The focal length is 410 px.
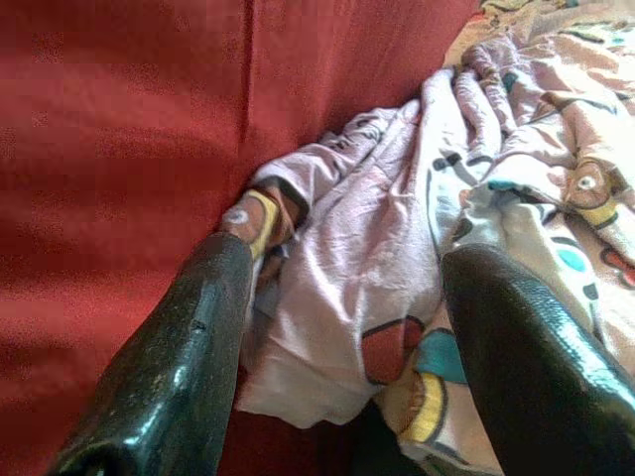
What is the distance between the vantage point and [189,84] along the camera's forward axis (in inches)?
6.98

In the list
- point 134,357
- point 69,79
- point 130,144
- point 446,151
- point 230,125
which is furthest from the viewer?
point 446,151

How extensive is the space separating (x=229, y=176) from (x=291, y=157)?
9.2 centimetres

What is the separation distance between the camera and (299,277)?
0.290m

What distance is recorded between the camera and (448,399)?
24.7 centimetres

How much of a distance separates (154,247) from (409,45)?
0.376 metres

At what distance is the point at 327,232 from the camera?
0.312 metres

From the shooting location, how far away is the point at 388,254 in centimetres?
29.6

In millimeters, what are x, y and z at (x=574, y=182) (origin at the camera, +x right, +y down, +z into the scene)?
(225, -46, 342)

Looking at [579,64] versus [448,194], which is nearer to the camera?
[448,194]

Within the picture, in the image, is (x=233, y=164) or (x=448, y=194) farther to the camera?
(x=448, y=194)

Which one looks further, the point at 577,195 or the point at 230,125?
the point at 577,195

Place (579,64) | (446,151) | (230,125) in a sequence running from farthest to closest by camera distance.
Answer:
(579,64) > (446,151) > (230,125)

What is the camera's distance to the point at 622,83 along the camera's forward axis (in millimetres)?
598

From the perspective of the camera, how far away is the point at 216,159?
0.226 metres

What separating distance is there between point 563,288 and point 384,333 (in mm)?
127

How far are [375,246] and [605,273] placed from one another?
0.584ft

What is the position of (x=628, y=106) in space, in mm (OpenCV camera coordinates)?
(363, -151, 458)

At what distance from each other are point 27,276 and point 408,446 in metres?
0.225

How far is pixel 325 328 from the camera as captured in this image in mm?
273

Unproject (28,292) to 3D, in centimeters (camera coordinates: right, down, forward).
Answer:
(-10.8, 2.1, 15.0)

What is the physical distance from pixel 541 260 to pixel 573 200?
8.3 centimetres

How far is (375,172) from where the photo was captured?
35.2 cm
